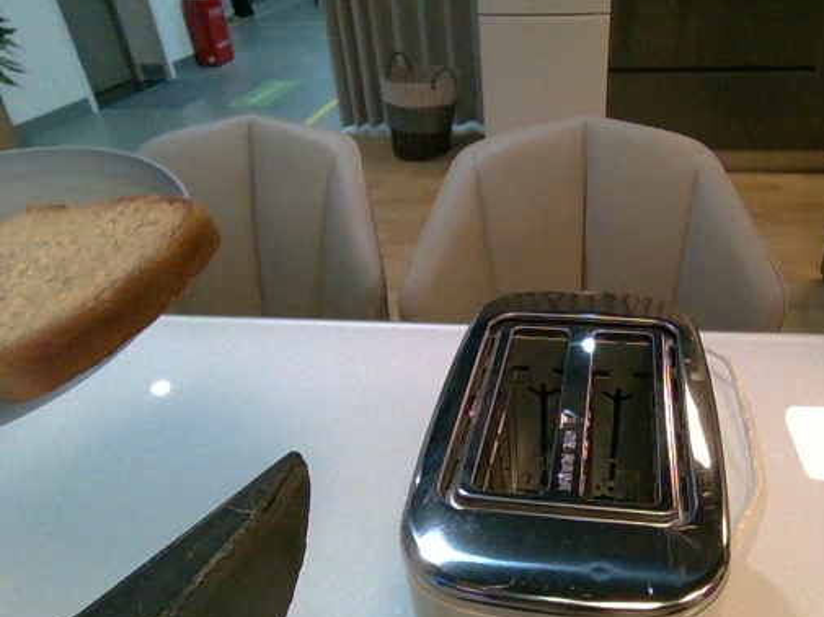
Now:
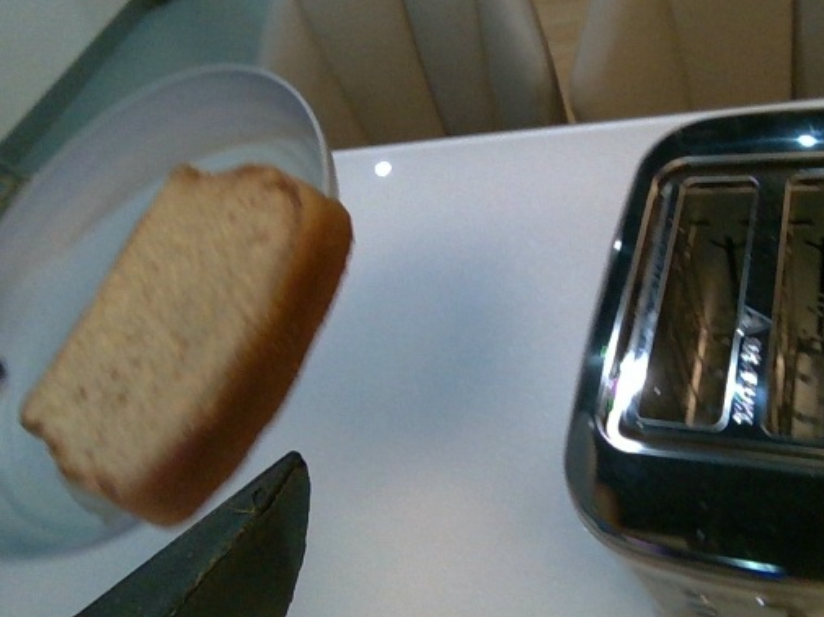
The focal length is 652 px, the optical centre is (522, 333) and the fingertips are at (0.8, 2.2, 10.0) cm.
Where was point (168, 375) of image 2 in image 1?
[44, 296]
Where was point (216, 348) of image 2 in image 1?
[106, 275]
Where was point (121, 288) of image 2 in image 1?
out of view
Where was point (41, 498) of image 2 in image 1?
out of view
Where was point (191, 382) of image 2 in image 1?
[77, 292]
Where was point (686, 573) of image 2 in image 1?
out of view
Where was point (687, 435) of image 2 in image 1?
[516, 499]
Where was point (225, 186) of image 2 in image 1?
[101, 208]
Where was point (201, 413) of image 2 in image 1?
[90, 307]
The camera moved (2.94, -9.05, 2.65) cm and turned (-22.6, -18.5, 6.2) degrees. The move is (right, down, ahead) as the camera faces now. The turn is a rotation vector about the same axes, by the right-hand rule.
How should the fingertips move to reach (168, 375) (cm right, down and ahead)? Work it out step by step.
Match in image 1: (44, 296)
Lens distortion: small
Without the rotation = (44, 296) rotated by (22.6, 18.5, -6.2) degrees = (276, 85)
Disparity in y = 85 - 375 = -290 px
Pixels from centre = 85 - 333 = -248 px
Depth = (focal length * move down - pixels from centre * move ahead) / disparity = (652 * (-9.05) - (-248) * 2.65) / (-290) = (-5900.6 - (-657.2)) / (-290) = -5243.4 / (-290) = 18.1 cm
Right of the camera = (x - centre x) * depth / focal length = (168 - 522) * 18.1 / 652 = -9.8 cm
Down from the camera = (y - centre y) * depth / focal length = (375 - 333) * 18.1 / 652 = 1.2 cm
Offset = (right, down, depth) - fingertips = (-9.8, 1.2, 18.1) - (0.8, 2.2, 10.0) = (-10.6, -1.0, 8.1) cm
Would the fingertips close on that exact spot? no
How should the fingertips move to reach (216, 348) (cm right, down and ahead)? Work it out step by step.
Match in image 1: (106, 275)
Lens distortion: small
Without the rotation = (106, 275) rotated by (22.6, 18.5, -6.2) degrees = (318, 54)
Disparity in y = 54 - 348 = -294 px
Pixels from centre = 54 - 333 = -279 px
Depth = (focal length * move down - pixels from centre * move ahead) / disparity = (652 * (-9.05) - (-279) * 2.65) / (-294) = (-5900.6 - (-739.35)) / (-294) = -5161.25 / (-294) = 17.6 cm
Right of the camera = (x - centre x) * depth / focal length = (216 - 522) * 17.6 / 652 = -8.3 cm
Down from the camera = (y - centre y) * depth / focal length = (348 - 333) * 17.6 / 652 = 0.4 cm
Offset = (right, down, depth) - fingertips = (-8.3, 0.4, 17.6) - (0.8, 2.2, 10.0) = (-9.1, -1.8, 7.6) cm
Would the fingertips close on that exact spot? no
